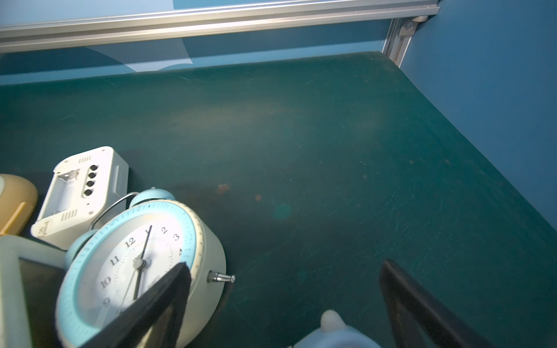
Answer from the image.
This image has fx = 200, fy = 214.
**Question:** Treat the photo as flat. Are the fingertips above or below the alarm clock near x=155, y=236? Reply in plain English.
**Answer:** In the photo, the fingertips are below the alarm clock near x=155, y=236.

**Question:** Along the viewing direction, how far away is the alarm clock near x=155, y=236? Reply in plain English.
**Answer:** 13.8 cm or so.

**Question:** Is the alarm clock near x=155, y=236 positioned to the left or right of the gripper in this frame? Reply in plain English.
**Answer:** It's left for the alarm clock near x=155, y=236.

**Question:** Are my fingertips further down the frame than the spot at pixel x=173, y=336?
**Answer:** No.

